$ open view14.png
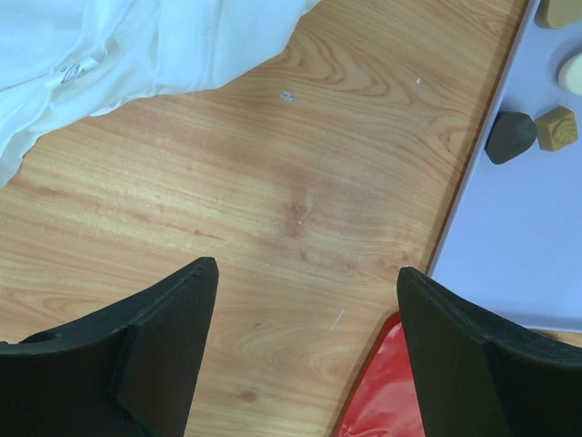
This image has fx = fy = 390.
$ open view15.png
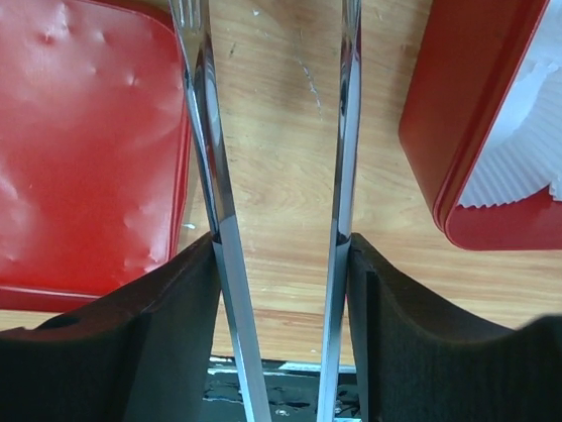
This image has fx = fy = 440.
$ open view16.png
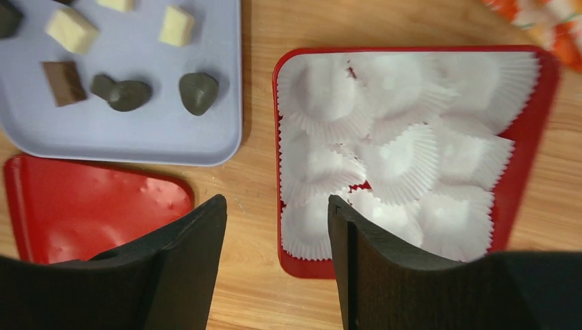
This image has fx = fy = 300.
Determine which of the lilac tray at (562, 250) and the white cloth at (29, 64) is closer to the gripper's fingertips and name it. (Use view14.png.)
white cloth
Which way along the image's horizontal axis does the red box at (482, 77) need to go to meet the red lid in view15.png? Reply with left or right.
left
